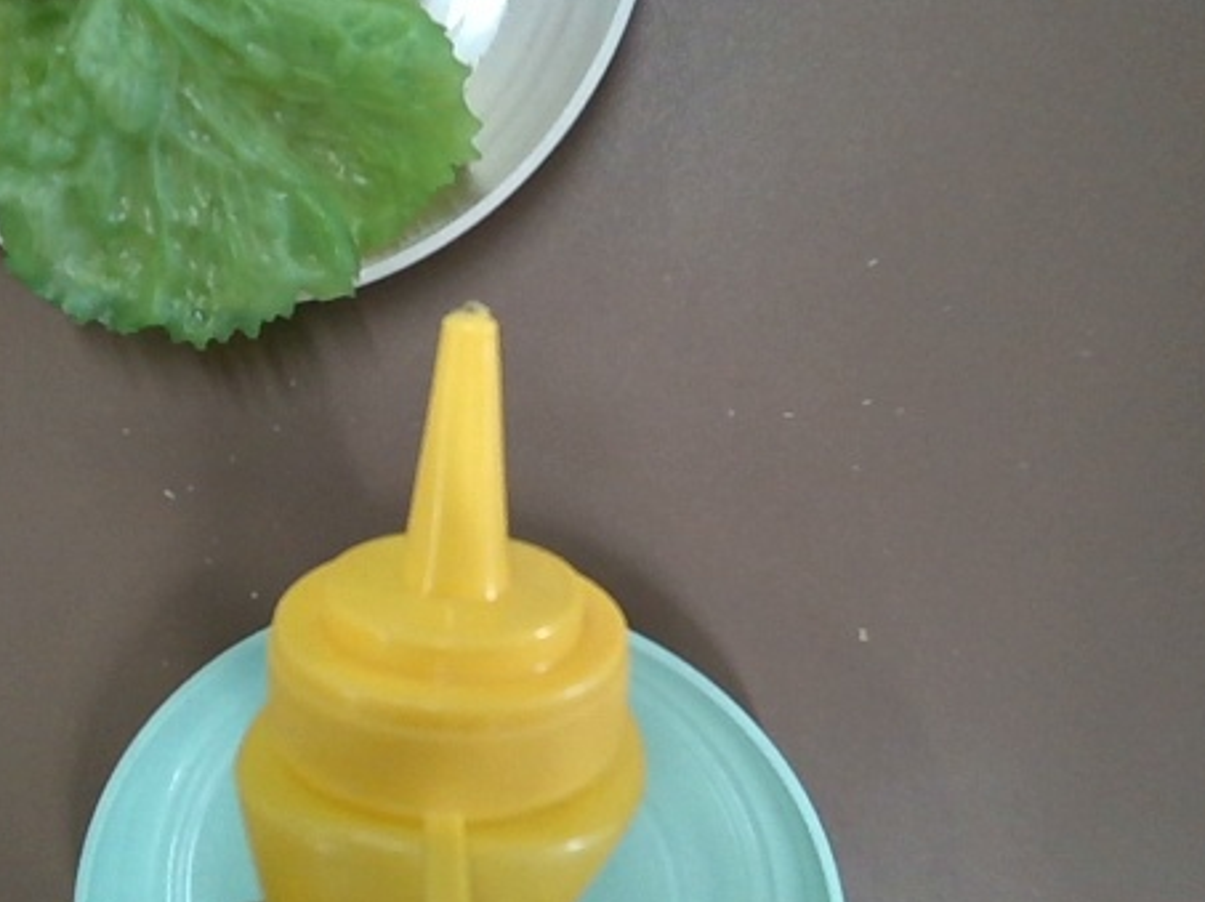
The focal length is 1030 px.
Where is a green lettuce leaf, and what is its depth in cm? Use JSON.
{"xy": [222, 107], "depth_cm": 22.5}
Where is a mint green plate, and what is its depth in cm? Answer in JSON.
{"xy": [724, 866], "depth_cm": 27.5}
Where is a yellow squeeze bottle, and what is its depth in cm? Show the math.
Pixel: (442, 759)
Edges: (244, 749), (626, 698)
Span in the image = √((626 − 244)² + (749 − 698)²) = 385 px
True span ≈ 4.0 cm
Depth = focal length × true span ÷ span in the image = 1030 × 4.0 ÷ 385 = 10.7 cm
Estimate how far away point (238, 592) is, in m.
0.28
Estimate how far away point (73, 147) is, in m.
0.23
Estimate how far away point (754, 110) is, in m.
0.26
